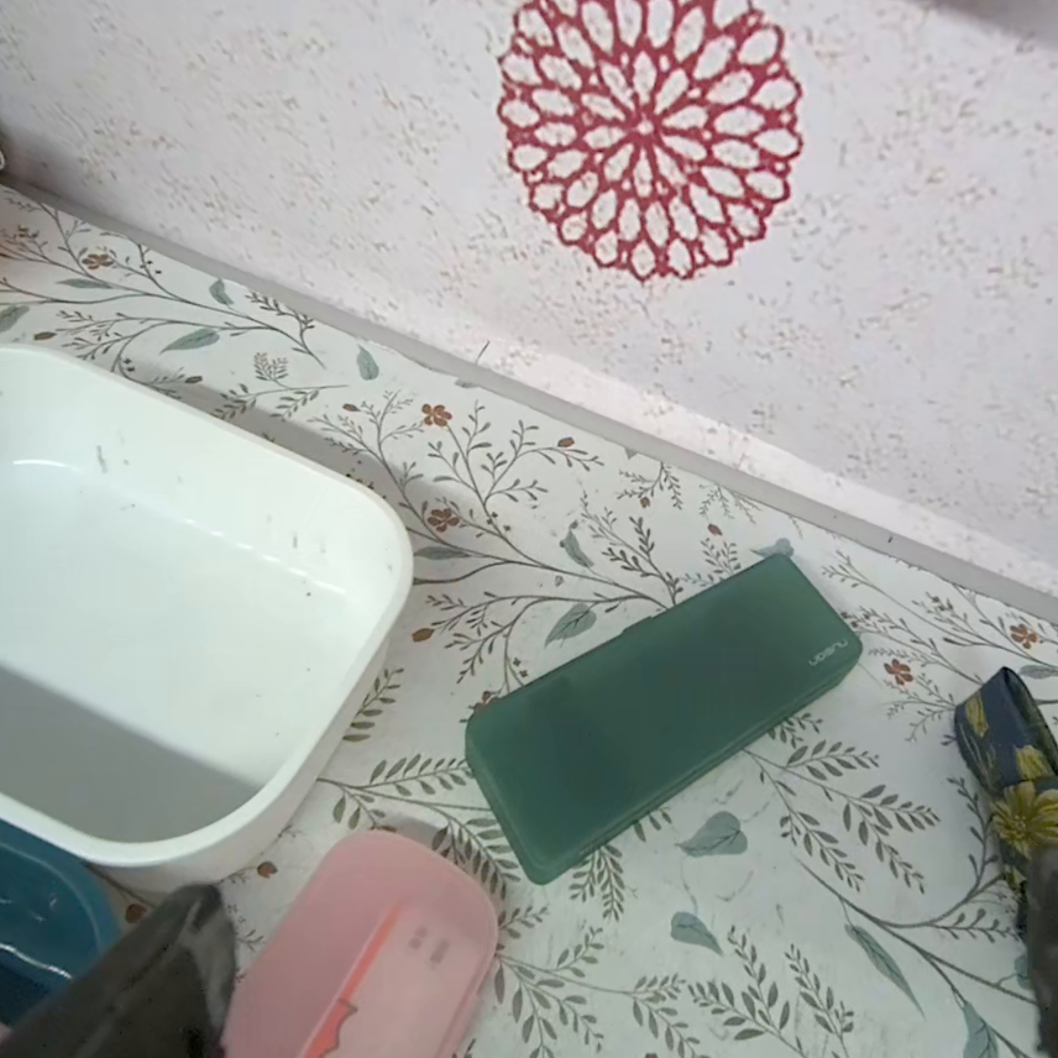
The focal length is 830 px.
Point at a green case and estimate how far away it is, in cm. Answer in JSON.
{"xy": [605, 734], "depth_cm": 37.2}
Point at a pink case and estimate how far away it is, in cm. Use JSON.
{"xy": [357, 996], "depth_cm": 29.3}
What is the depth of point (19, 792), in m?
0.321
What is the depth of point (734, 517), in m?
0.502
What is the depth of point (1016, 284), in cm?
44.4
